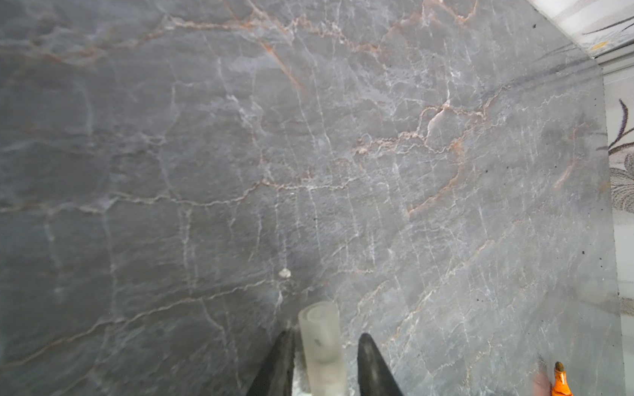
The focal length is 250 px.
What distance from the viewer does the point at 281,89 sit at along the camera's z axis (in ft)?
0.339

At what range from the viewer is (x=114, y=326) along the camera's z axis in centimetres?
7.2

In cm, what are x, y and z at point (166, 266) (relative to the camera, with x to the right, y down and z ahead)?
(-4.7, 2.0, 8.0)

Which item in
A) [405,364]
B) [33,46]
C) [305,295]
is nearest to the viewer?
[33,46]

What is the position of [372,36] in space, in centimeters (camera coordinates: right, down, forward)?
(2.9, -7.9, 13.2)

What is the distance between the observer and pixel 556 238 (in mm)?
261

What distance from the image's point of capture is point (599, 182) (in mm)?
366

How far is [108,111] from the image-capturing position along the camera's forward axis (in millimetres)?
74

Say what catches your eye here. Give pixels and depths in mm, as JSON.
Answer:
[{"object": "frosted white pen cap", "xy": [324, 360], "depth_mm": 94}]

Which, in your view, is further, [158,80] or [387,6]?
[387,6]

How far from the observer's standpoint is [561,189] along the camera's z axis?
277 millimetres

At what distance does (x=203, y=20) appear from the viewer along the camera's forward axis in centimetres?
8.9

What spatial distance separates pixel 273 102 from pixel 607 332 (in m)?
0.556

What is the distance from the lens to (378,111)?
13.2cm

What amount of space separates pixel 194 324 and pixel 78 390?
0.029 metres

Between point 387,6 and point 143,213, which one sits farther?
point 387,6

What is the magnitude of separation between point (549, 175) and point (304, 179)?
0.293m

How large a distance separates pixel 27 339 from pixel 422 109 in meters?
0.180
